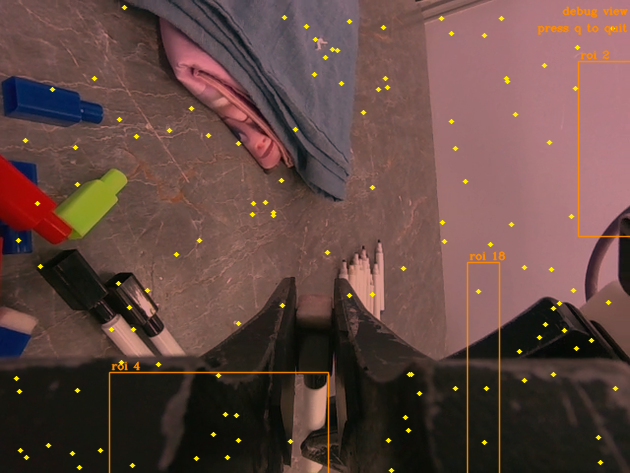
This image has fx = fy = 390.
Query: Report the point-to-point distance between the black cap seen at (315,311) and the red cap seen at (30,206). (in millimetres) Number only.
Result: 104
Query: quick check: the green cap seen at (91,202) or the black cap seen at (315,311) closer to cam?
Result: black cap
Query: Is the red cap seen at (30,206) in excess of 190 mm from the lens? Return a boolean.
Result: False
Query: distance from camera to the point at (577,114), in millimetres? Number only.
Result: 664
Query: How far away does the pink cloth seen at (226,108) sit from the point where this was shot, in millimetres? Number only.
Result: 234
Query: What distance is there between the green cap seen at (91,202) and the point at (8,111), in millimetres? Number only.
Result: 42
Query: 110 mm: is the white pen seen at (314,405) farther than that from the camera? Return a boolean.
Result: True
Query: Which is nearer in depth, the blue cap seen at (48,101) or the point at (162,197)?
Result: blue cap seen at (48,101)
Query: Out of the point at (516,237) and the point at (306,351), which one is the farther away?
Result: point at (516,237)
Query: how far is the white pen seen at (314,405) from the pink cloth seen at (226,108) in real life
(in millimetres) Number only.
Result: 175
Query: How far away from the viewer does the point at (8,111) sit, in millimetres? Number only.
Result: 142
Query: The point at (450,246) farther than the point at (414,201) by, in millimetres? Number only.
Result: 167
